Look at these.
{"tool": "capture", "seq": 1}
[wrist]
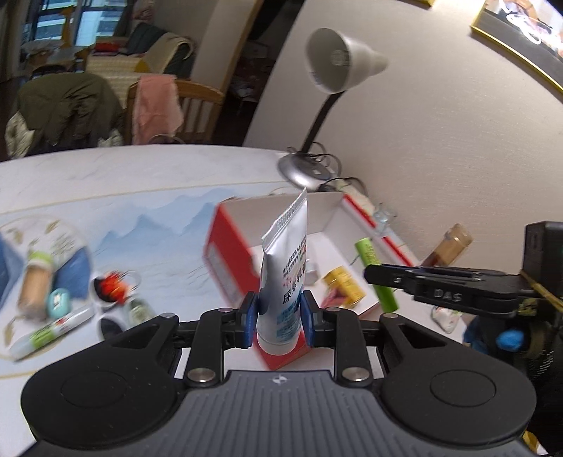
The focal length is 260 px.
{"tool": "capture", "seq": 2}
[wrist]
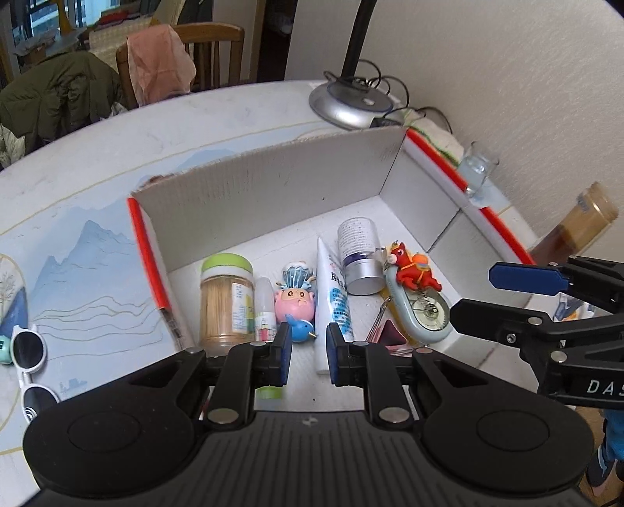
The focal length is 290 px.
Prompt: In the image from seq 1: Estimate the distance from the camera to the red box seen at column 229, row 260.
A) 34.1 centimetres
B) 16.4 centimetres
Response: A)

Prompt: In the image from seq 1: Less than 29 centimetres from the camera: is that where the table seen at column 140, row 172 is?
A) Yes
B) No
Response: B)

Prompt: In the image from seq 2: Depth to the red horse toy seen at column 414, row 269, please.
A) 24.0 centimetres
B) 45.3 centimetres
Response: A)

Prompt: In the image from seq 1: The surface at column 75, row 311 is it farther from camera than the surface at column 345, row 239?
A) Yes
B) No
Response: B)

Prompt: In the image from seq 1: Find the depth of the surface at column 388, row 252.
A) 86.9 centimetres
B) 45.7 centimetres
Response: B)

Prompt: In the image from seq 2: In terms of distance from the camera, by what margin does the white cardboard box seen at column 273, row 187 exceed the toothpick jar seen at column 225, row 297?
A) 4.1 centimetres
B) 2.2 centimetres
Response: A)

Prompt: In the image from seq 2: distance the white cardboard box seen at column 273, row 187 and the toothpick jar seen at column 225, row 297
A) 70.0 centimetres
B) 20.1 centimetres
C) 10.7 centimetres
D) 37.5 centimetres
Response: C)

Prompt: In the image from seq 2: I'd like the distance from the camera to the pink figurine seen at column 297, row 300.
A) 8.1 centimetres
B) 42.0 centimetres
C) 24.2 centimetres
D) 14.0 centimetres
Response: C)

